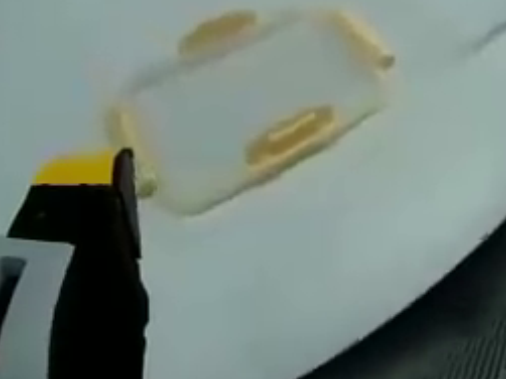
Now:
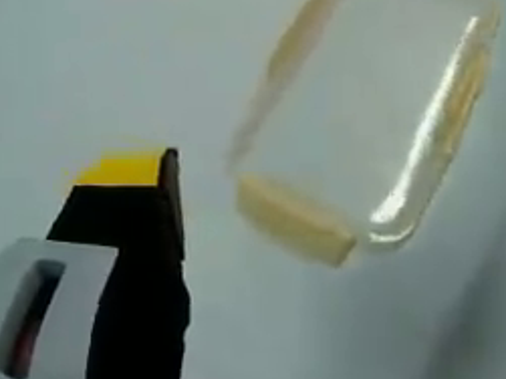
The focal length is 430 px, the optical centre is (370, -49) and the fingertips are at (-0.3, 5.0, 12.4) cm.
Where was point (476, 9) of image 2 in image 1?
[365, 90]
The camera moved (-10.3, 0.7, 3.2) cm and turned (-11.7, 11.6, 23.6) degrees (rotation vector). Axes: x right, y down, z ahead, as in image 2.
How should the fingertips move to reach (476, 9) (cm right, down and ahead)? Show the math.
In image 1: (365, 90)
Lens distortion: small
With the camera's turn undone = (365, 90) rotated by (11.7, -11.6, -23.6) degrees = (318, 9)
Shift in x = 318 - 476 = -158 px
Pixels from centre = 318 - 370 = -52 px
Depth = (focal length * move right - pixels from centre * move ahead) / shift = (430 * (-10.3) - (-52) * 3.2) / (-158) = (-4429 - (-166.4)) / (-158) = -4262.6 / (-158) = 27.0 cm
Right of the camera ≈ 6.9 cm
Down from the camera ≈ 3.7 cm
Offset = (right, down, depth) - fingertips = (6.9, 3.7, 27.0) - (-0.3, 5.0, 12.4) = (7.2, -1.3, 14.6) cm
Is that point where the fingertips would close? no
